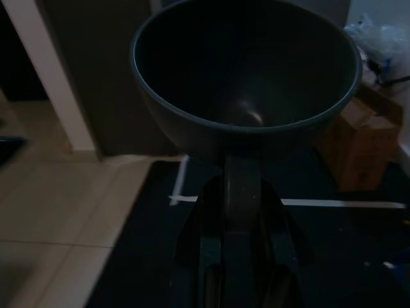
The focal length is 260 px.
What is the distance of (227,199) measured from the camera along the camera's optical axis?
75 millimetres

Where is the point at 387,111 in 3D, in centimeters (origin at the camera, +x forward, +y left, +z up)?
(94.4, -65.7, 14.2)

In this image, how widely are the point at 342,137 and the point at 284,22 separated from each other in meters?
0.982

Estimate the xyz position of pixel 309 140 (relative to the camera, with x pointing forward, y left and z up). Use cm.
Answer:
(9.3, -3.7, 0.4)

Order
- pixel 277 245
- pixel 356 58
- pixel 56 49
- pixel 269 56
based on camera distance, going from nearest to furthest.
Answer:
pixel 277 245 < pixel 356 58 < pixel 269 56 < pixel 56 49

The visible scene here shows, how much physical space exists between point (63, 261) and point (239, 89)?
1.029 meters

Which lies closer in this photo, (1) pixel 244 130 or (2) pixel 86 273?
(1) pixel 244 130

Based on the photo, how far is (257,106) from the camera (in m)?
0.164

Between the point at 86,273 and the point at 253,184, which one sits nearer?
the point at 253,184

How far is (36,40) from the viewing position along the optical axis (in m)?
1.063

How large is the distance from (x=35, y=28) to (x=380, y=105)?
53.92 inches

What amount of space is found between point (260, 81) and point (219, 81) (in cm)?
2.6

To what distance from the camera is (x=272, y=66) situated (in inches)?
6.14

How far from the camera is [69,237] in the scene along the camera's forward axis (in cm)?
100.7

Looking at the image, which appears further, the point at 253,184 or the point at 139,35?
the point at 139,35

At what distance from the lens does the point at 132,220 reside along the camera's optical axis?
104.5 centimetres

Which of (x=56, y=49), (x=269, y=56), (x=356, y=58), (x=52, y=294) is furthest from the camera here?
(x=56, y=49)

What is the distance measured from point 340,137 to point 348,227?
1.107ft

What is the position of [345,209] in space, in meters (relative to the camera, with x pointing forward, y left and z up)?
(0.992, -0.532, -0.225)

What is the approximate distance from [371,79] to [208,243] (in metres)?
1.307

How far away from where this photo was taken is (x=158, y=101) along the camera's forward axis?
0.091 m

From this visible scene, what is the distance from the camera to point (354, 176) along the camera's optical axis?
40.11 inches

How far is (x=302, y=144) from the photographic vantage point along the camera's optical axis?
0.301 ft
